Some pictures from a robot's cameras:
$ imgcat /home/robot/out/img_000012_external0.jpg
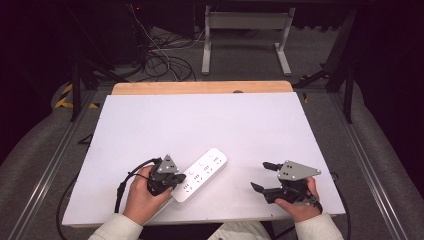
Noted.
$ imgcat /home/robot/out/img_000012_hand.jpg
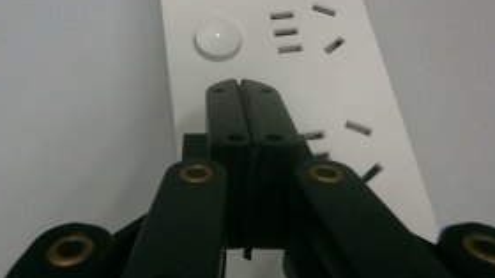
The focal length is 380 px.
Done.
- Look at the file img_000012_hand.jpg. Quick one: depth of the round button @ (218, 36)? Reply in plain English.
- The camera is separated from the round button @ (218, 36) by 12.0 centimetres.
